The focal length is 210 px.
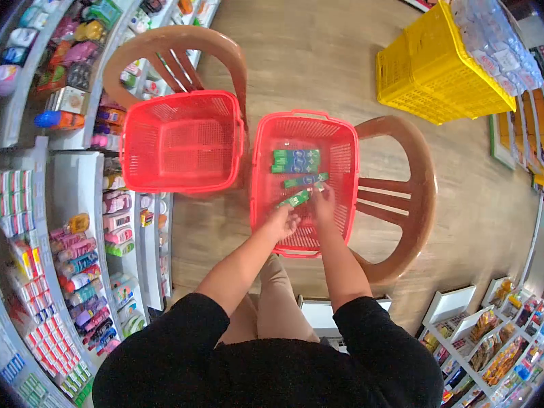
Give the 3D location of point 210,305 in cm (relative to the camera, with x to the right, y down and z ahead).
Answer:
(-10.6, 17.4, 31.9)

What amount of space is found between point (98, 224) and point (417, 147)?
3.002 feet

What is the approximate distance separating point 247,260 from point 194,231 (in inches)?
32.76

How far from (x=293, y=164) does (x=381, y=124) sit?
0.356m

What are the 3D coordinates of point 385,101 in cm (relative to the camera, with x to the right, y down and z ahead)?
(71.2, -64.4, 105.9)

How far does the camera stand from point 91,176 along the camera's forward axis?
46.0 cm

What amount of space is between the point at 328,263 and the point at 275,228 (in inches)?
6.12

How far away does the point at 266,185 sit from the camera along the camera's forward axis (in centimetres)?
75.7

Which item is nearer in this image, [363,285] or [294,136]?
[363,285]

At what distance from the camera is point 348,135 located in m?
0.552

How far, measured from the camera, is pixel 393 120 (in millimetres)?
405

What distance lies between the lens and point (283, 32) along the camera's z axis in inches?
37.45

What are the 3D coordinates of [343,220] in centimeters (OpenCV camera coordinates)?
(21.3, 5.0, 60.4)

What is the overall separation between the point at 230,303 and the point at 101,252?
531 mm

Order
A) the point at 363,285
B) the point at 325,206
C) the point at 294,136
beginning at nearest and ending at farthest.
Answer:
the point at 363,285
the point at 325,206
the point at 294,136

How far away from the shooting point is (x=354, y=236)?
4.101 ft

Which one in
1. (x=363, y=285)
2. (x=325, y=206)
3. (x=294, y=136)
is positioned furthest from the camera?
(x=294, y=136)

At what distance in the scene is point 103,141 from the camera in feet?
1.587

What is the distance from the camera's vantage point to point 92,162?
1.491 feet

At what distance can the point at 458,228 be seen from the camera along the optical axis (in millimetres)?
1185

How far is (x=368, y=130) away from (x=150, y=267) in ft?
3.743
